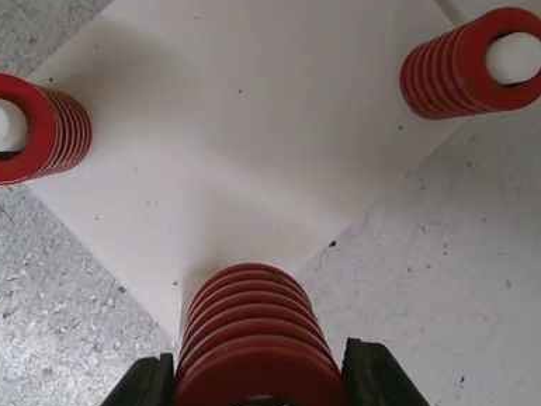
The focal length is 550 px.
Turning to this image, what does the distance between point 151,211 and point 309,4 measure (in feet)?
0.339

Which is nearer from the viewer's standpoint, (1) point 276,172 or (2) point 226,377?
(2) point 226,377

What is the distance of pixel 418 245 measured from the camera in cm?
23.2

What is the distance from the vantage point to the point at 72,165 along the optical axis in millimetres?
189

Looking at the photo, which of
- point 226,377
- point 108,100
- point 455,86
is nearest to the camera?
point 226,377

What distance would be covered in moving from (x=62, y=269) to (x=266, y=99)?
0.343 ft

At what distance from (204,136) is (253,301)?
11.7 cm

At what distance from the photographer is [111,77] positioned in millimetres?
205

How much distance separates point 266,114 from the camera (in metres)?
0.216

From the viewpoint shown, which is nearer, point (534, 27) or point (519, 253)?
point (534, 27)

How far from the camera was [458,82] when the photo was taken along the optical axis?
166mm

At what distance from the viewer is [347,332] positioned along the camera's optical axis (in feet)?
0.758

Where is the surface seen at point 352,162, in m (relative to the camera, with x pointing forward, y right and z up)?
(0.223, 0.033, 0.017)

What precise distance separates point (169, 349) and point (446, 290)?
11.9 cm

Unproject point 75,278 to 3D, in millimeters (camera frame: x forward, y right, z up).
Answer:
(213, -77, -30)

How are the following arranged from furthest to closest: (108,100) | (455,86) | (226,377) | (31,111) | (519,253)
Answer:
(519,253), (108,100), (455,86), (31,111), (226,377)

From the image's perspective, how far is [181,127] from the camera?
20.9 cm

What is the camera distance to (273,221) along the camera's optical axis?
0.220 meters

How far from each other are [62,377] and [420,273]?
153 millimetres

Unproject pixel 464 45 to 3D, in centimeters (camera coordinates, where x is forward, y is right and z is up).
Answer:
(16.0, 5.7, 4.6)

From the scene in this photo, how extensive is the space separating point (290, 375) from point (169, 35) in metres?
0.161

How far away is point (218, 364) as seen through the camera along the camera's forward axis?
8.1cm

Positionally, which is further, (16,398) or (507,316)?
(507,316)
